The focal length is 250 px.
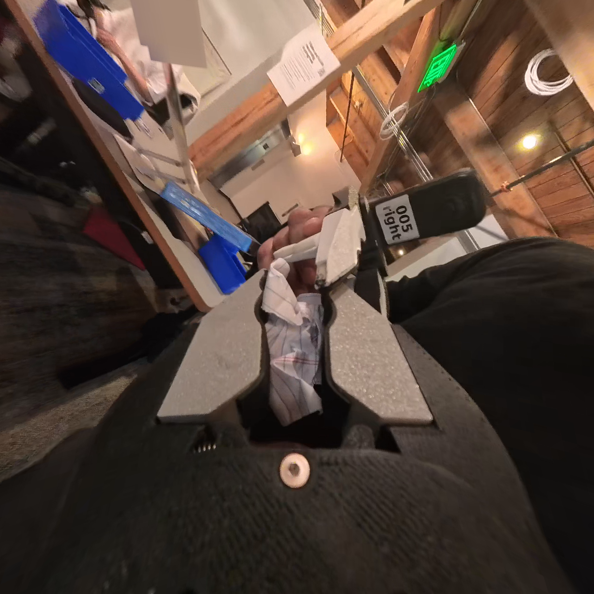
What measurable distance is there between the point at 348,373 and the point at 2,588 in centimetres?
33.7

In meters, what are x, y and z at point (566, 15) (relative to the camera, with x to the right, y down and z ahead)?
(1.706, -1.780, 1.575)

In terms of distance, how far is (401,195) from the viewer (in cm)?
21.5

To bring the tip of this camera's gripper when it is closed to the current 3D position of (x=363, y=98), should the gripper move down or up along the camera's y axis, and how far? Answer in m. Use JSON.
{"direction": "up", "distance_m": 3.624}

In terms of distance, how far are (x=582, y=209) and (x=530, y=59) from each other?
1402mm

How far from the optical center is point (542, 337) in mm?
216

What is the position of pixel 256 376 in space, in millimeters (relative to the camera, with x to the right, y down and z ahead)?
(-12, 23, 73)

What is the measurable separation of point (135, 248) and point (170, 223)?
0.138m

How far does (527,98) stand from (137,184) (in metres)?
3.273

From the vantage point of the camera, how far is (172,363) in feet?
0.255

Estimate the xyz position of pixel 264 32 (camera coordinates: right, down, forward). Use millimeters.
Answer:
(-470, -3798, 3585)

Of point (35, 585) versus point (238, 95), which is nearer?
point (35, 585)

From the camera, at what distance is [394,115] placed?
291.8 cm

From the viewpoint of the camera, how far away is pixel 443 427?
6.1cm

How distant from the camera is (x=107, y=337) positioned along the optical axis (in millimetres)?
1236

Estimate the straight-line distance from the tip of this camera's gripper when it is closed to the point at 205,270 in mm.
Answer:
836

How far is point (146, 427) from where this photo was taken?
0.061 m

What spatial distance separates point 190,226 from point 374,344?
3.545 feet

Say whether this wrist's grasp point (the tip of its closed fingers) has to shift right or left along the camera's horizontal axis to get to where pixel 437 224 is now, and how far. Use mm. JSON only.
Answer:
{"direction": "right", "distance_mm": 118}

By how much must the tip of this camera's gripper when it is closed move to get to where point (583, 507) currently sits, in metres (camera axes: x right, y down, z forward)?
(0.180, 0.147, 0.004)

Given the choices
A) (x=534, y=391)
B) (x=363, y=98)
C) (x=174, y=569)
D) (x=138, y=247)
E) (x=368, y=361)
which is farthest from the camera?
(x=363, y=98)

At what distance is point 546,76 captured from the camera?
190.7 centimetres

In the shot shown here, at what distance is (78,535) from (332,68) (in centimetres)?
228.7

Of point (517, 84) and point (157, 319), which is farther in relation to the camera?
point (517, 84)

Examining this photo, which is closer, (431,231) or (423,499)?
(423,499)

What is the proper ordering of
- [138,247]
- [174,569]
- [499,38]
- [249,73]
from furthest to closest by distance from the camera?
1. [249,73]
2. [499,38]
3. [138,247]
4. [174,569]

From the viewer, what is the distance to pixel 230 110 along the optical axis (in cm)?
403.5
